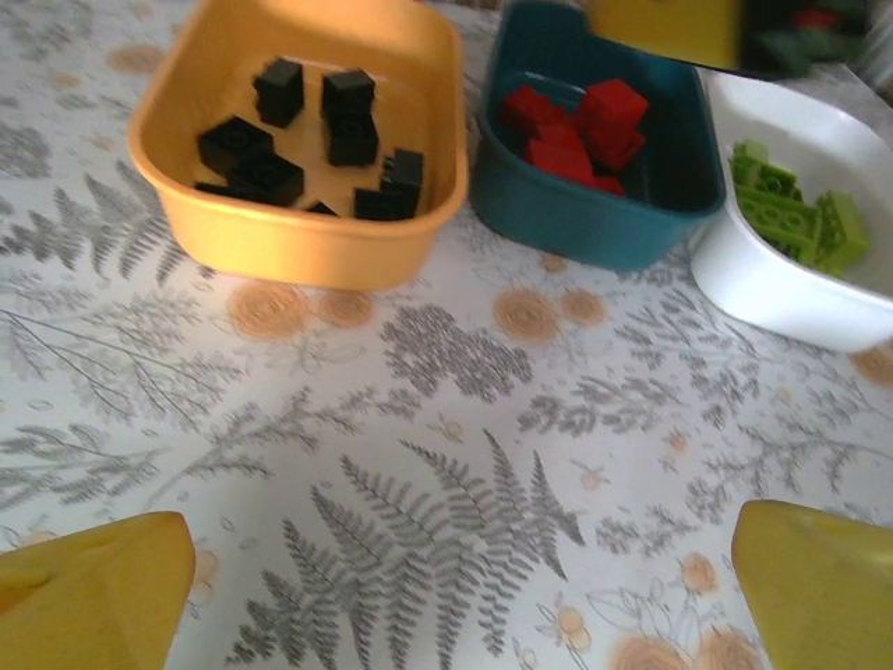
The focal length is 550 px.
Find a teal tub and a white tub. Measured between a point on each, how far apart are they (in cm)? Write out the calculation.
Teal tub: pixel (614, 231), depth ≈ 32.8 cm
White tub: pixel (782, 299), depth ≈ 33.5 cm
Offset in the image plane ≈ 11.4 cm
Depth offset = 33.5 - 32.8 = 0.7 cm
Total distance = sqrt(offset in the image plane^2 + depth offset^2) = sqrt(11.4^2 + 0.7^2) = 11.4 cm
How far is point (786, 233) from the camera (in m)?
0.38
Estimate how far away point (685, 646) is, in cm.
23.8
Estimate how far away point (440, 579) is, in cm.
23.1
